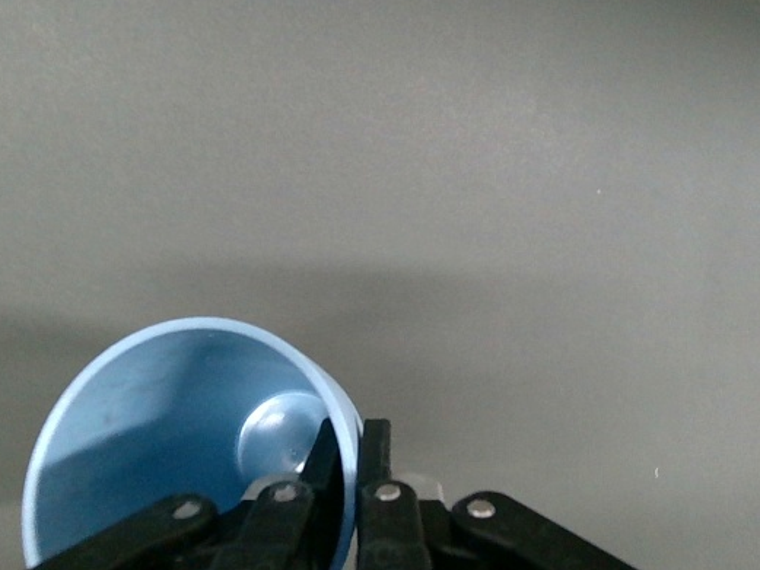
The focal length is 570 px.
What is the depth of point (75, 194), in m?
0.23
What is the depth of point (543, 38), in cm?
29.2
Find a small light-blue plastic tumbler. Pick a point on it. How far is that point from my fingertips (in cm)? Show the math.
Where the fingertips would meet: pixel (355, 476), depth ≈ 16.4 cm
Small light-blue plastic tumbler: pixel (203, 405), depth ≈ 18.0 cm
Forward = object depth − fingertip depth = 18.0 − 16.4 = 1.6 cm
Right of the fingertips ≈ -4.9 cm
Down from the fingertips ≈ -1.7 cm
Total distance = √(forward² + right² + down²) = √(1.6² + (-4.9)² + (-1.7)²) = 5.4 cm
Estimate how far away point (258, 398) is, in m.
0.20
